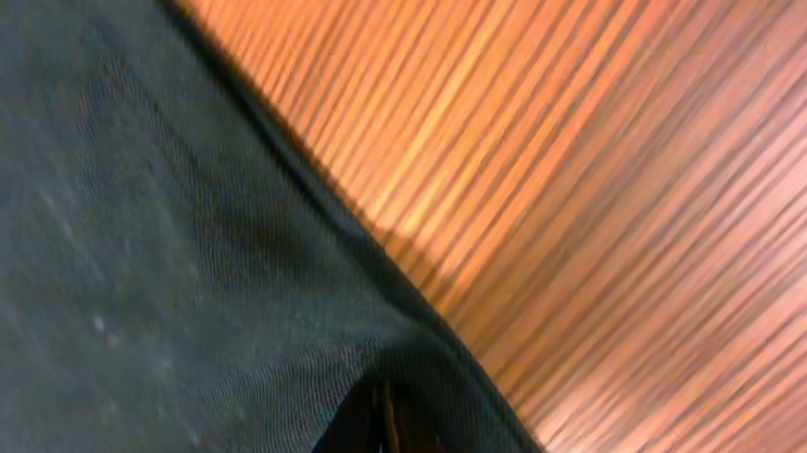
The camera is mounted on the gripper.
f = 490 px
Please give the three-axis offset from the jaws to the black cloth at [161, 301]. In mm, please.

My fingers reach the black cloth once I move 48mm left, 12mm up and 17mm forward.

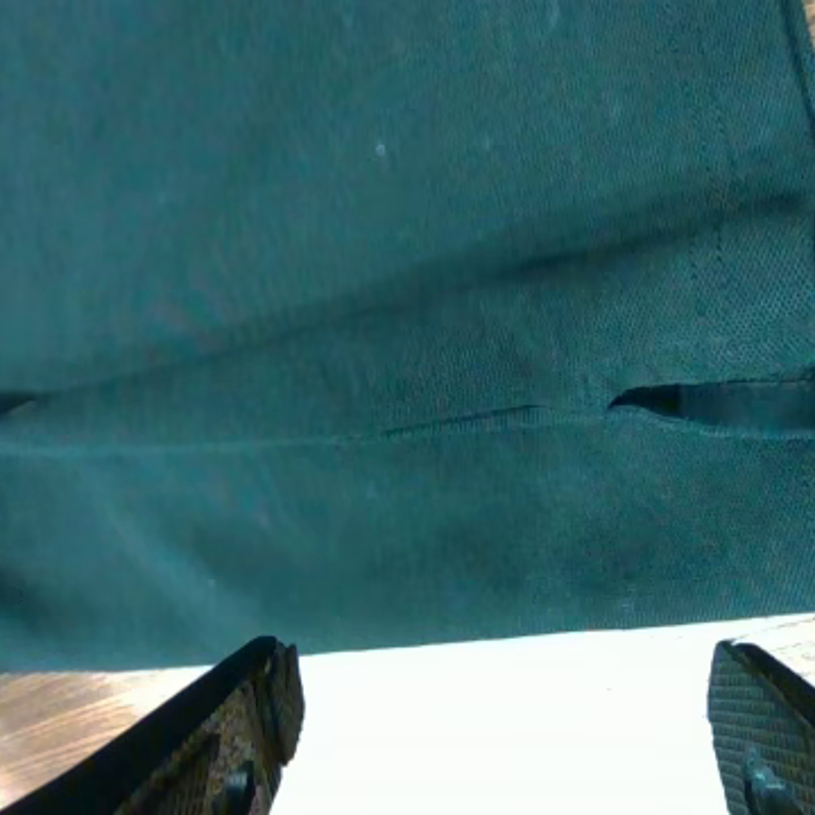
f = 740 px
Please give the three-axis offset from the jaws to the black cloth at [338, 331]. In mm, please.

My fingers reach the black cloth once I move 45mm left, 8mm up and 114mm forward.

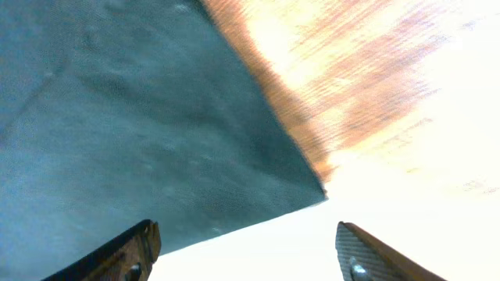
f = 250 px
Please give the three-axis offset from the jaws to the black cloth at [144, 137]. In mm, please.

My fingers reach the black cloth once I move 56mm left, 15mm up and 52mm forward.

